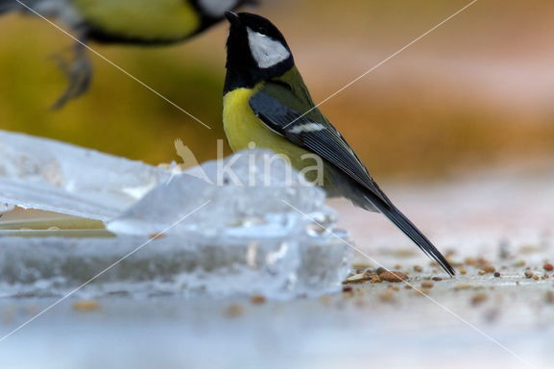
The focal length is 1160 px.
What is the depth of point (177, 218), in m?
0.380
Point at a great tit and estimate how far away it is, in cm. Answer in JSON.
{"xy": [296, 121], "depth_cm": 50.2}
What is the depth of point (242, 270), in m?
0.379
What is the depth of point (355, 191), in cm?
50.4
